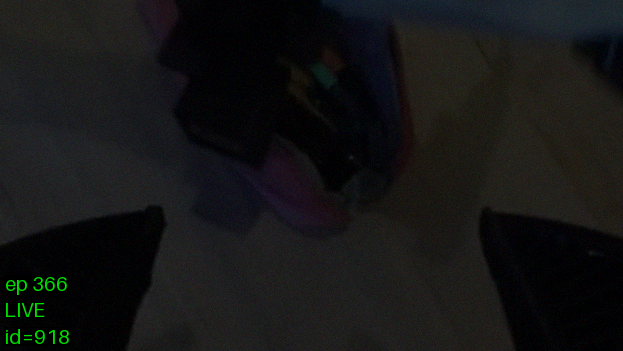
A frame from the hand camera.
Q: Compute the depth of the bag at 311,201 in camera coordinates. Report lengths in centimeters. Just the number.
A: 42.8
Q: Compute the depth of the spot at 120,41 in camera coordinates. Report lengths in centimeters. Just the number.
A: 47.8
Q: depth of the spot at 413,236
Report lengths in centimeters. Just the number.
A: 48.7
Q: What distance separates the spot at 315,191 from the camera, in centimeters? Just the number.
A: 42.9
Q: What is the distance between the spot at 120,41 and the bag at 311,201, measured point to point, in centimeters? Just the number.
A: 17.5
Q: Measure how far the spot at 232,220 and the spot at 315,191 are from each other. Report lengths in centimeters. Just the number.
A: 6.9
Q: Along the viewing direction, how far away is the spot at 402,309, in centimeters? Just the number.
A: 47.4
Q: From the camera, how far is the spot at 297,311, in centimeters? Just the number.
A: 46.2
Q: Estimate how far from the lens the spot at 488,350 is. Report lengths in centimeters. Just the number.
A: 47.9
